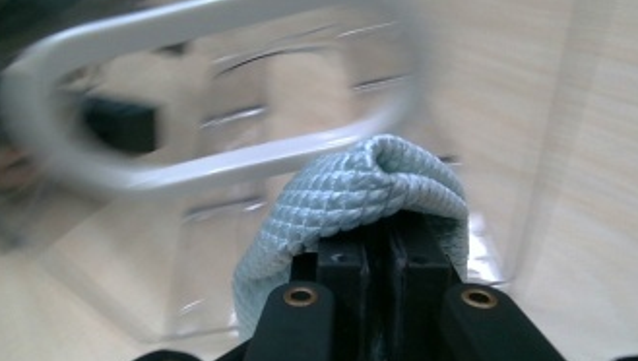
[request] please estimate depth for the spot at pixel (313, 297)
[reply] 6.9 centimetres
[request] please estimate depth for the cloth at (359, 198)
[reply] 8.6 centimetres
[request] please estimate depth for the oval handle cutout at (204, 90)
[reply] 32.0 centimetres
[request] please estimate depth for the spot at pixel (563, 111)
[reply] 23.0 centimetres
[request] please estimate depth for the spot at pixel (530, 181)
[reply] 20.2 centimetres
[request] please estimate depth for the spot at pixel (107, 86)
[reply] 35.1 centimetres
